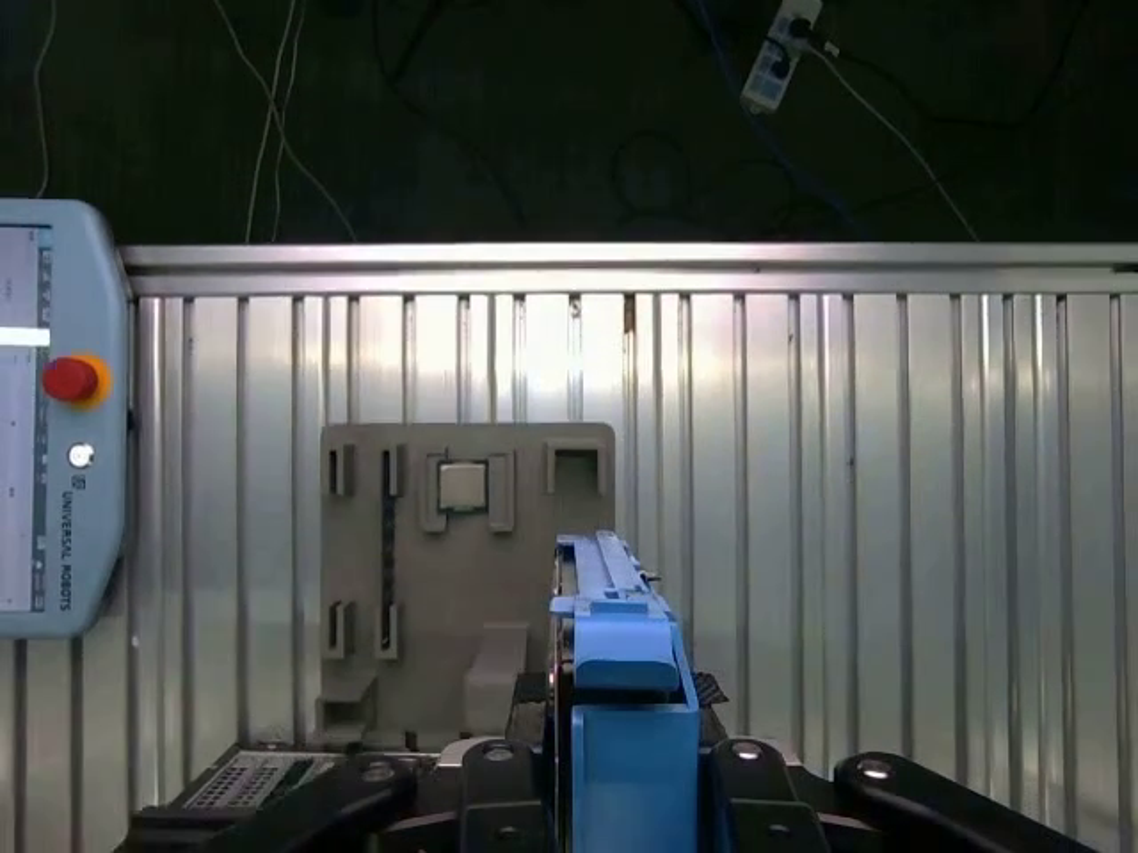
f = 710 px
Input: What's the camera's distance to the control pendant located at [45, 446]?
a) 209.3 cm
b) 47.1 cm
c) 99.3 cm
d) 441.2 cm
Output: b) 47.1 cm
Input: For my lab report, what is the width of the small square chip located at [464, 486]?
a) 2.0 cm
b) 9.1 cm
c) 5.5 cm
d) 3.3 cm
Output: d) 3.3 cm
Input: How far back from the lens is the grey holder located at [400, 569]?
a) 49.7 cm
b) 35.1 cm
Output: a) 49.7 cm
